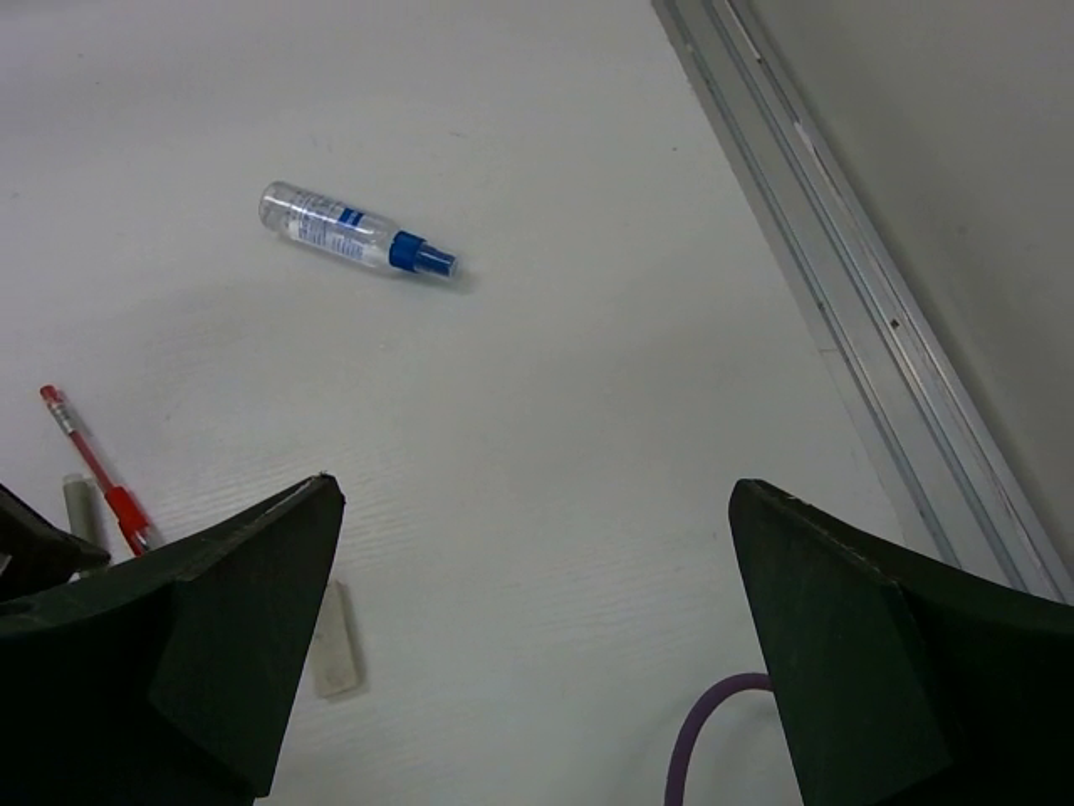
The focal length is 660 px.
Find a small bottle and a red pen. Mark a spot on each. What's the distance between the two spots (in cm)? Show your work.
Small bottle: at (304, 217), depth ≈ 40.4 cm
Red pen: at (136, 528), depth ≈ 35.1 cm
Gap across the image ≈ 19.4 cm
Depth gap = 40.4 - 35.1 = 5.3 cm
Distance = √(gap across the image² + depth gap²) = √(19.4² + 5.3²) = 20.1 cm
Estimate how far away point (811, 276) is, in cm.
44.2
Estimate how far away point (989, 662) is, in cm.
6.2
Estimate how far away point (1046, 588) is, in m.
0.37
